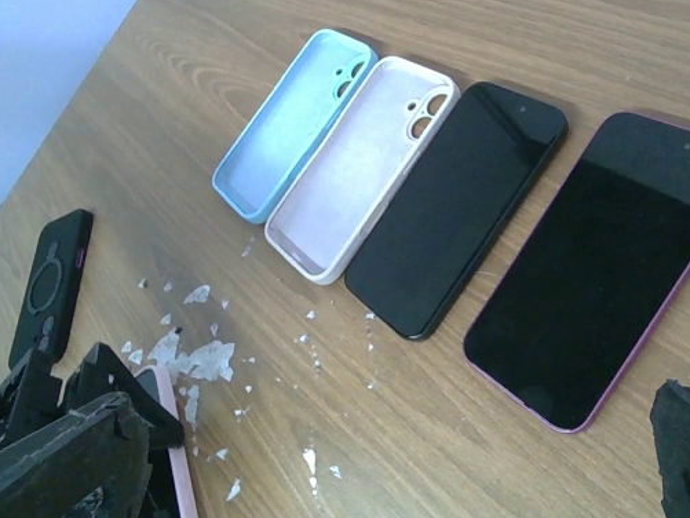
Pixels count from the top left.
claw tip to the black phone seen at (x=497, y=138) distance ... 0.227 meters
the light blue case seen at (x=289, y=124) from gripper fingertips ... 0.340 meters
TCP to the beige case seen at (x=329, y=210) along tool axis ... 0.253 meters
the beige case seen at (x=329, y=210) L/R ... left
